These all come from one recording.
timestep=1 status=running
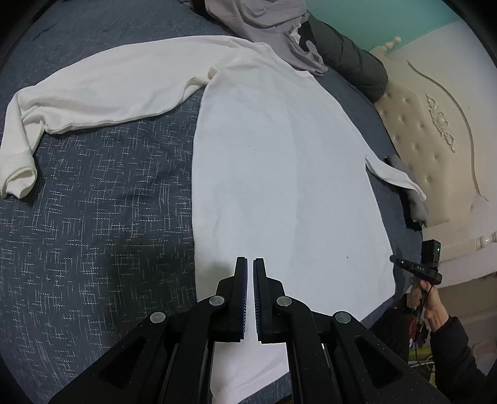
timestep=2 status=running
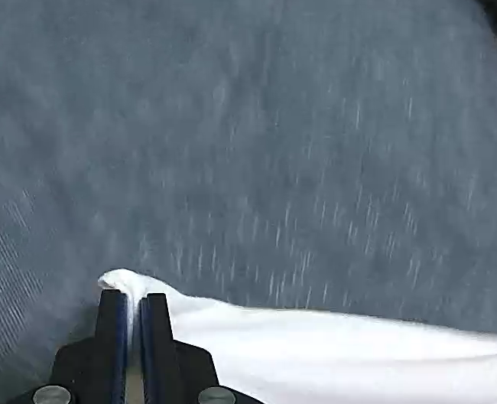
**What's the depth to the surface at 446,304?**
Estimated at 24.2 cm.

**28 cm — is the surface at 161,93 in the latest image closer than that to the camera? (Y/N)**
Y.

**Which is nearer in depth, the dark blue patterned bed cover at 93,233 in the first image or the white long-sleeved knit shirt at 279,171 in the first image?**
The dark blue patterned bed cover is closer to the camera.

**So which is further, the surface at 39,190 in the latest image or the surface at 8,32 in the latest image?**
It's the surface at 8,32 in the latest image.

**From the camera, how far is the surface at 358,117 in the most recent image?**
It's 28.7 cm away.

